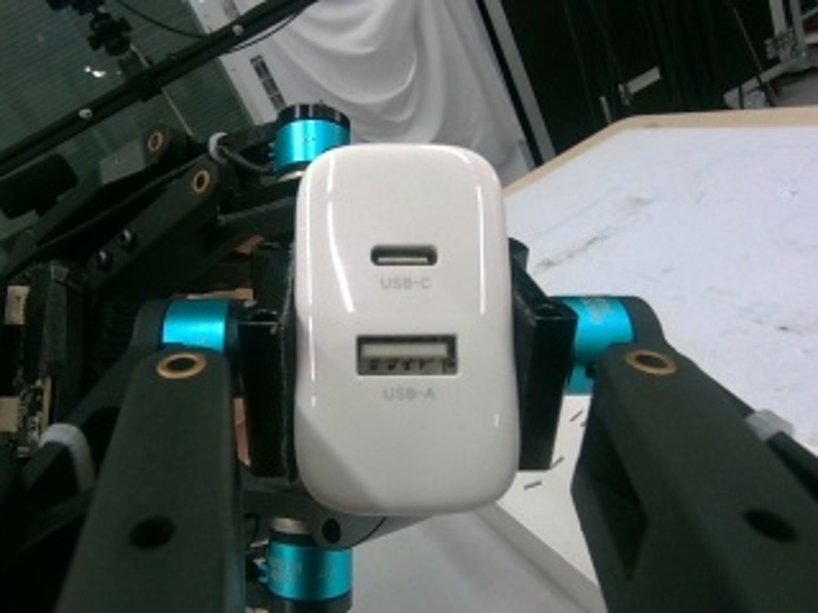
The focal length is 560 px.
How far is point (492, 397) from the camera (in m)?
0.083
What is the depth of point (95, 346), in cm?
14.0
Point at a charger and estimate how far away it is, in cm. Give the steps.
Position in the image: (400, 333)
Edge pixels: (407, 144), (407, 514)
Apparent size = 514 - 144 = 370 px
Physical size ≈ 5.6 cm
Depth = focal length * physical size / apparent size = 560 * 5.6 / 370 = 8.5 cm
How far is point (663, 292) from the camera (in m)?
0.342
